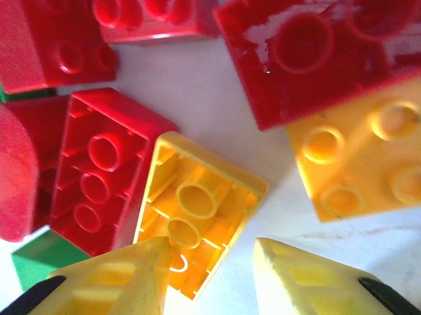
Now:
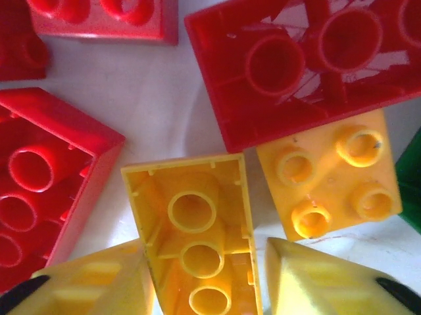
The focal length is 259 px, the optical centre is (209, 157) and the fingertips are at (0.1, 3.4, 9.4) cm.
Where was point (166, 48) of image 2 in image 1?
[208, 42]
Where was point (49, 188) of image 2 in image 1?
[117, 168]
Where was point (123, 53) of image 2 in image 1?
[175, 51]
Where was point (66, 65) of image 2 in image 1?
[131, 67]
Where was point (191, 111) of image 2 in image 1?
[236, 99]
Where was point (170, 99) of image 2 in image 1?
[216, 89]
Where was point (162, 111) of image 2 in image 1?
[209, 101]
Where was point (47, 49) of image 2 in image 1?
[116, 56]
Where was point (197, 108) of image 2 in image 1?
[240, 95]
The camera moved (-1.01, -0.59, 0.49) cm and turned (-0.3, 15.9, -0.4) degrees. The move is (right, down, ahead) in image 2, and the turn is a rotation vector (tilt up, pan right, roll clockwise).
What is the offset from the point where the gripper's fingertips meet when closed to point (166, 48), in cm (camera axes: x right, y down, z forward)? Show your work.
In image 1: (208, 42)
Lens distortion: small
Without the rotation = (208, 42) rotated by (0.3, -15.9, 0.4) degrees = (135, 35)
Parallax in x = 135 - 166 = -31 px
Pixels from centre = 135 - 209 = -74 px
Depth = (focal length × move right - pixels from centre × move ahead) / parallax = (259 × (-1.01) - (-74) × 0.49) / (-31) = (-261.59 - (-36.26)) / (-31) = -225.33 / (-31) = 7.3 cm
Right of the camera = (x - centre x) × depth / focal length = (166 - 209) × 7.3 / 259 = -1.2 cm
Down from the camera = (y - centre y) × depth / focal length = (48 - 157) × 7.3 / 259 = -3.1 cm
From the fingertips = (right, down, depth) - fingertips = (-1.2, -3.1, 7.3) - (0.1, 3.4, 9.4) = (-1.3, -6.5, -2.1) cm
Would the fingertips close on that exact spot? no
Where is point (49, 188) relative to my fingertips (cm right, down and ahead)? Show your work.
In image 1: (117, 168)
Lens distortion: small
Without the rotation = (117, 168) rotated by (0.3, -15.9, 0.4) degrees = (25, 167)
Parallax in x = 25 - 49 = -24 px
Pixels from centre = 25 - 209 = -184 px
Depth = (focal length × move right - pixels from centre × move ahead) / parallax = (259 × (-1.01) - (-184) × 0.49) / (-24) = (-261.59 - (-90.16)) / (-24) = -171.43 / (-24) = 7.1 cm
Right of the camera = (x - centre x) × depth / focal length = (49 - 209) × 7.1 / 259 = -4.4 cm
Down from the camera = (y - centre y) × depth / focal length = (188 - 157) × 7.1 / 259 = 0.8 cm
From the fingertips = (right, down, depth) - fingertips = (-4.4, 0.8, 7.1) - (0.1, 3.4, 9.4) = (-4.5, -2.6, -2.3) cm
Would the fingertips close on that exact spot? no
